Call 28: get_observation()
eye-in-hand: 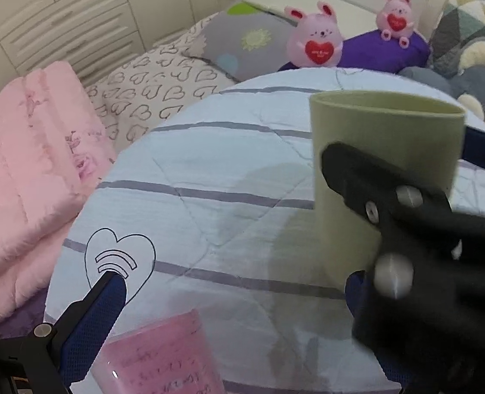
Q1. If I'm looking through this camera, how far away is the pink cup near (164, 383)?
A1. Approx. 0.092m

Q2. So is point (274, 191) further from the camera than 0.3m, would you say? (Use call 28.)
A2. No

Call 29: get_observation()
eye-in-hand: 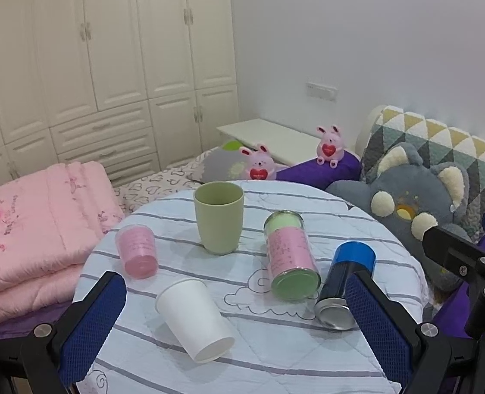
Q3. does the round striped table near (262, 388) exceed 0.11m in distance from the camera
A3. Yes

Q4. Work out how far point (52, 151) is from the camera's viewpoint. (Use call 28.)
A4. Approx. 0.547m

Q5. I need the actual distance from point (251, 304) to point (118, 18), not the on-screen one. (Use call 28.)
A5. Approx. 1.731m

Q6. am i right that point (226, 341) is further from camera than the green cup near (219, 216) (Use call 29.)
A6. No

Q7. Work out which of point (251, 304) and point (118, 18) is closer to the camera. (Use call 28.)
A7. Point (251, 304)

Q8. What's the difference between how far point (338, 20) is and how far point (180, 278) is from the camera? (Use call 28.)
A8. Approx. 0.688m

